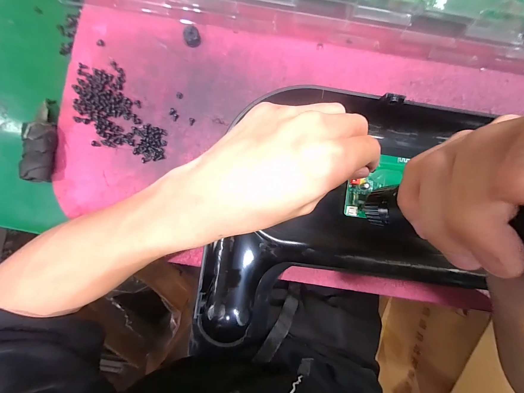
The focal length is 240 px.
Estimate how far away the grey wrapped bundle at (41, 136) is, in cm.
20.1
